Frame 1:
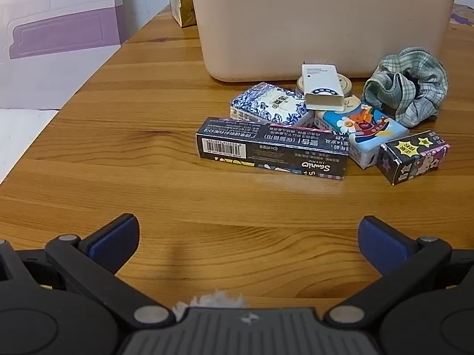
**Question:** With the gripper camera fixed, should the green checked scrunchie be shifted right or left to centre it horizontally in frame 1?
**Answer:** left

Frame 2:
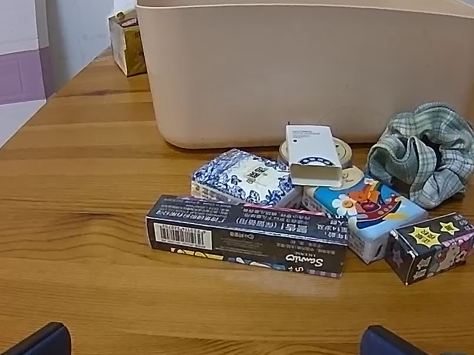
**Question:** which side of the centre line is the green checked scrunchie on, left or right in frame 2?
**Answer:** right

